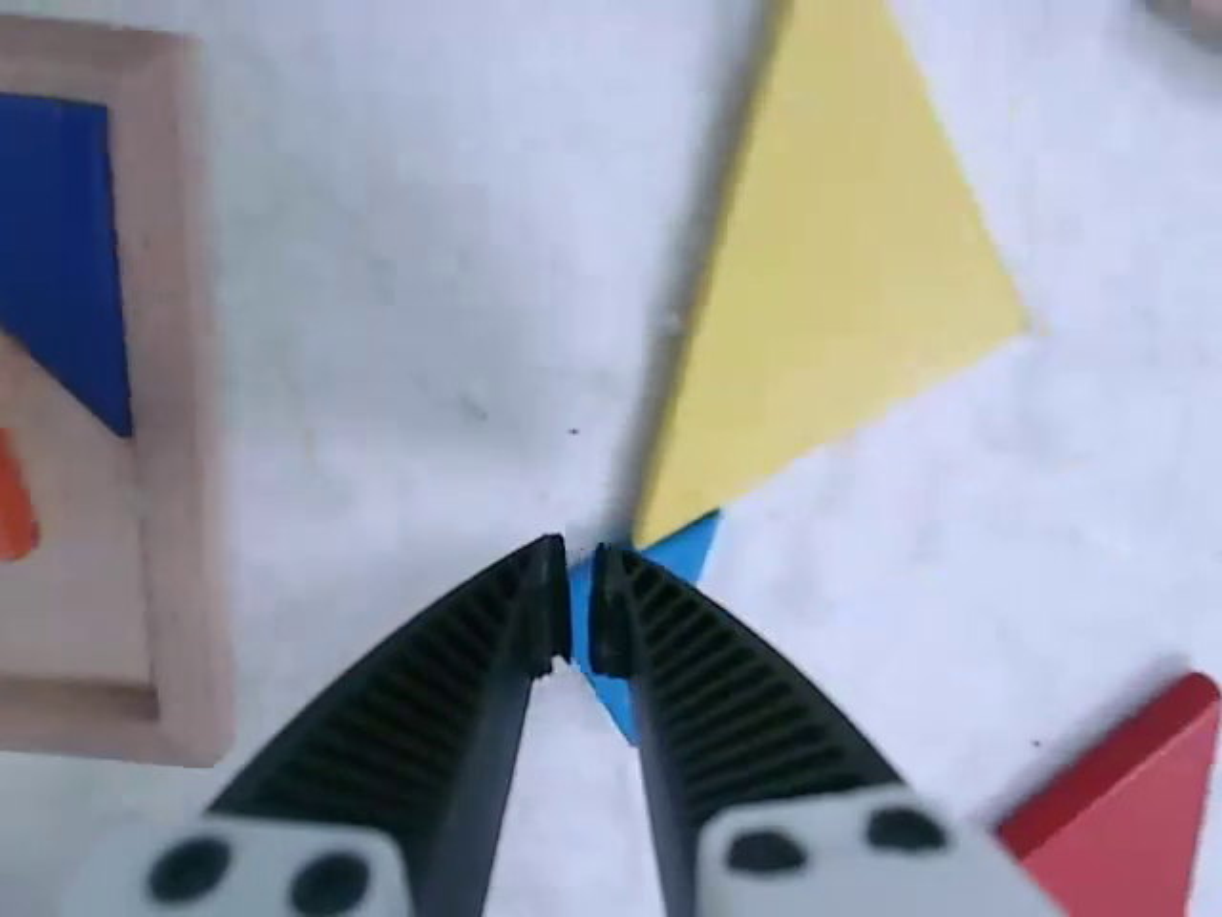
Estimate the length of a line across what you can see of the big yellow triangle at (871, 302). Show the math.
Actual size: about 4.3 cm
Endpoints: (711, 258), (1004, 340)
Apparent size = sqrt((1004 - 711)^2 + (340 - 258)^2) = 304 px
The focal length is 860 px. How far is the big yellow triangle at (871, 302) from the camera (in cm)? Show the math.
Depth = focal length * actual size / apparent size = 860 * 4.3 / 304 = 12.2 cm
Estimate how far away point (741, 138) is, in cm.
11.5
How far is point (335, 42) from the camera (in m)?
0.117
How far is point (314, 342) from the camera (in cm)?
13.2
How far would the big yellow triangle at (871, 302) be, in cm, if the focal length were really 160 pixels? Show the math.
Depth = focal length * actual size / apparent size = 160 * 4.3 / 304 = 2.3 cm
